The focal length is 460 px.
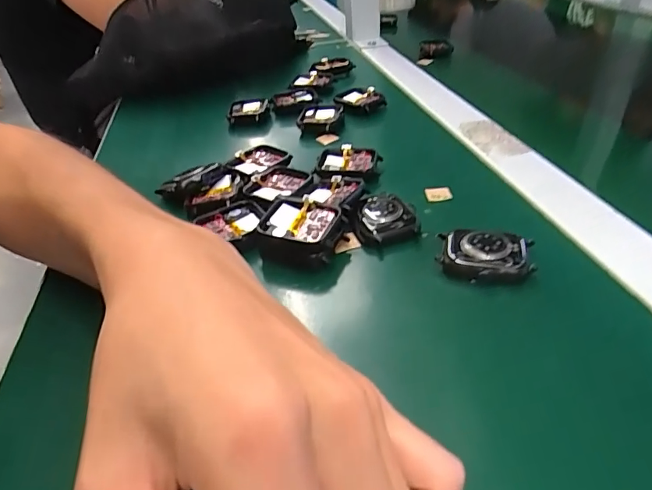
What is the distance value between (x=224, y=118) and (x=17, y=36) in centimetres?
71.4

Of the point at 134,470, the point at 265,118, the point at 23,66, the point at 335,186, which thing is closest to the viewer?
the point at 134,470

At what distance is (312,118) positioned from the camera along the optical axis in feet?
1.371

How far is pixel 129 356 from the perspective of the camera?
133 mm

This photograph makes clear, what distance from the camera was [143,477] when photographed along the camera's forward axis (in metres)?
0.119

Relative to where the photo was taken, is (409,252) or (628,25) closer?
(409,252)

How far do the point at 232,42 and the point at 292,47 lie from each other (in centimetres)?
9.7

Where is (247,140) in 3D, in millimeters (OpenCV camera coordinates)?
(-71, -95, 420)

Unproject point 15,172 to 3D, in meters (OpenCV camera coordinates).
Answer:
(-0.166, -0.039, 0.248)

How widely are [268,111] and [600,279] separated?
1.063 feet

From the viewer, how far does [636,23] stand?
2.222ft

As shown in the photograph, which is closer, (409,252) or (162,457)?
(162,457)

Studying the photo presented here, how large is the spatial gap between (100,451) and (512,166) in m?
0.306

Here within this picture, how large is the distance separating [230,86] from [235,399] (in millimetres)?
464

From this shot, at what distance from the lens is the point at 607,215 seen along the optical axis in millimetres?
272

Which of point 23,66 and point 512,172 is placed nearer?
point 512,172

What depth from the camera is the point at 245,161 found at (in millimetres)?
354

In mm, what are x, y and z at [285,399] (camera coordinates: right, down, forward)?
(-9, 34, 102)

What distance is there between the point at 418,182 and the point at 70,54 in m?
0.809

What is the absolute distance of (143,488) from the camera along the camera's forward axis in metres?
0.118

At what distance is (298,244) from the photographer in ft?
0.818

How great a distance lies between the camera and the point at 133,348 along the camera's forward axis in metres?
0.134

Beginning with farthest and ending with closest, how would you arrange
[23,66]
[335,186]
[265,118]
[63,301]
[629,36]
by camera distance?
[23,66] → [629,36] → [265,118] → [335,186] → [63,301]
